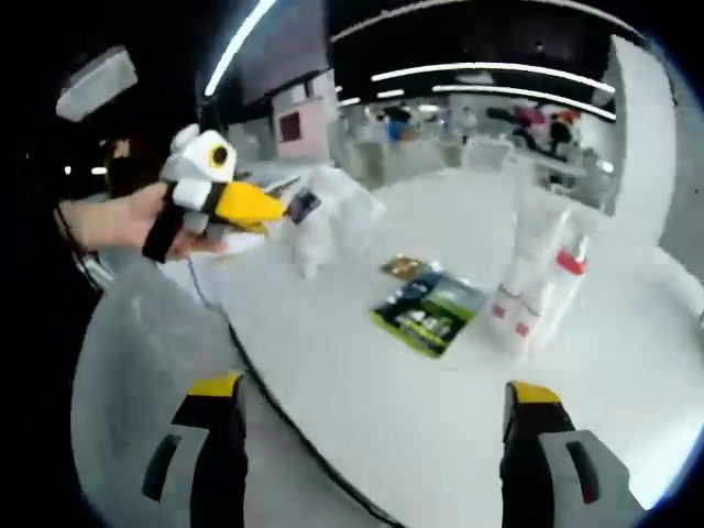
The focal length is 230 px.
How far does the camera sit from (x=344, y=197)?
0.13 m

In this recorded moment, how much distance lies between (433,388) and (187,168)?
332mm

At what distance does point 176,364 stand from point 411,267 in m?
0.43

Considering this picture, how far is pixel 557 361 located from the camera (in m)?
0.21

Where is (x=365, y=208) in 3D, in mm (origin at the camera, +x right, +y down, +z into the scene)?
(0, -38, 128)

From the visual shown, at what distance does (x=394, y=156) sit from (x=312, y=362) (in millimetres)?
2866

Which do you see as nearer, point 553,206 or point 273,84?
point 553,206

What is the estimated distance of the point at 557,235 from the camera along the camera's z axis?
17.5 cm

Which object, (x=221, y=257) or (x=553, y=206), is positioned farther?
(x=221, y=257)

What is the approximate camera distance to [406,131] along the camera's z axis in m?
2.59

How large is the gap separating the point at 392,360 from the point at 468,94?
4.50 m

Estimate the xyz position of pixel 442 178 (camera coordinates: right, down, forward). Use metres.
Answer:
(0.324, -0.408, 0.892)

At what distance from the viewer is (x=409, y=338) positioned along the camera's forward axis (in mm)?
279

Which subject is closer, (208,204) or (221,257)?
(208,204)

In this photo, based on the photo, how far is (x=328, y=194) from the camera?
13.6 cm

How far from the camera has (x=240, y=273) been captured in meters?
0.45

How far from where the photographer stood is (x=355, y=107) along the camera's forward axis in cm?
385.4
